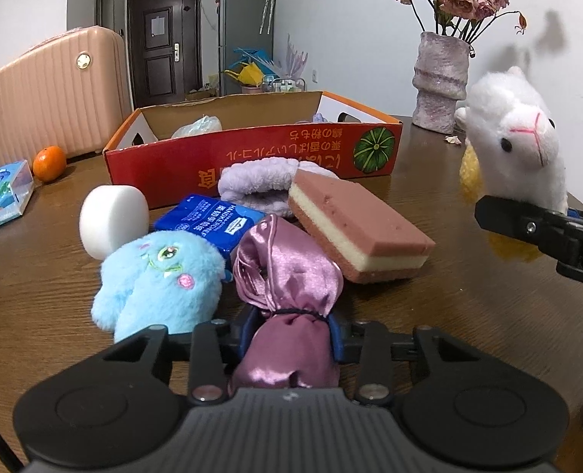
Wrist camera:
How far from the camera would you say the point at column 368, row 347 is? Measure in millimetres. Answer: 84
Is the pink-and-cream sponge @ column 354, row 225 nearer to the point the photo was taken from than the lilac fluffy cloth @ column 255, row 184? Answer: Yes.
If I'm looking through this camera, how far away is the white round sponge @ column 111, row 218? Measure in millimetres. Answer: 169
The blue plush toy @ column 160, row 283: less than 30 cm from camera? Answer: Yes.
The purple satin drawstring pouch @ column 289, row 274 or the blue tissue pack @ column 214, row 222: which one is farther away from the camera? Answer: blue tissue pack
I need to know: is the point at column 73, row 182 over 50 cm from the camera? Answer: No.
